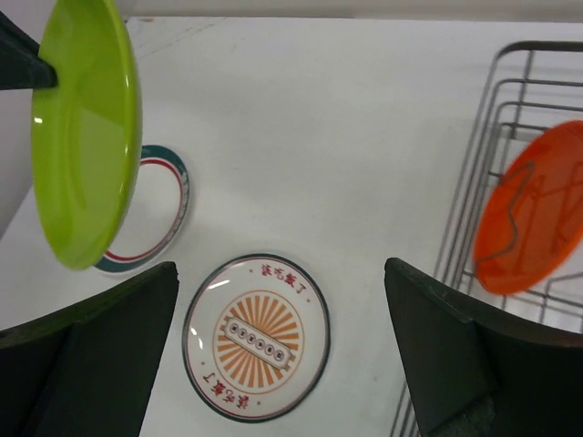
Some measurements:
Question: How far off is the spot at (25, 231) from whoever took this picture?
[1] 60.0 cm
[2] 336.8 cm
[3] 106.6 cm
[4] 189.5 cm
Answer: [1]

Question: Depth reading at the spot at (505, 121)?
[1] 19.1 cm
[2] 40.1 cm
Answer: [2]

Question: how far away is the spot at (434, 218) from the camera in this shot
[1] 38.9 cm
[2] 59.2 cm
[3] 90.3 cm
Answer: [1]

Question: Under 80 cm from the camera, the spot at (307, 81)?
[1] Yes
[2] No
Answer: [1]

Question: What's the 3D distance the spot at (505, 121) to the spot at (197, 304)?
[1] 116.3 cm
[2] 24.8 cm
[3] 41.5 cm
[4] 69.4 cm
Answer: [3]

